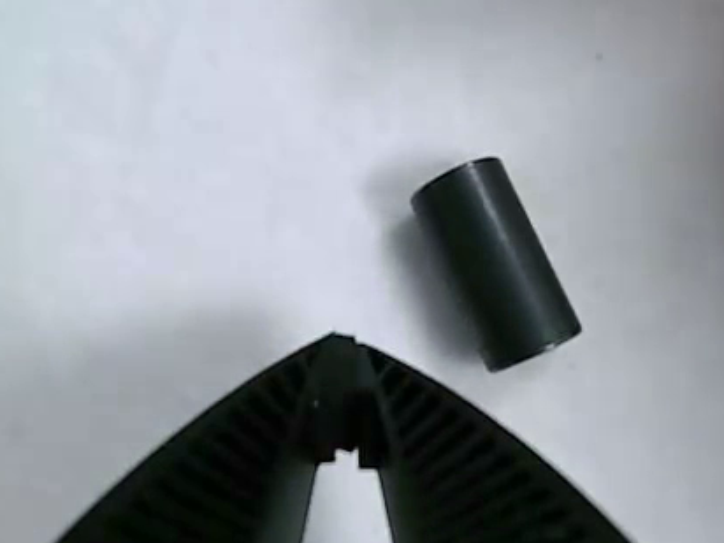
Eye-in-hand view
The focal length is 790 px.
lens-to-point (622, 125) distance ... 15.2 centimeters
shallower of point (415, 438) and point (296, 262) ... Point (415, 438)
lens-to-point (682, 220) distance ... 14.9 centimeters
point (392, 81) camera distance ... 15.5 centimeters
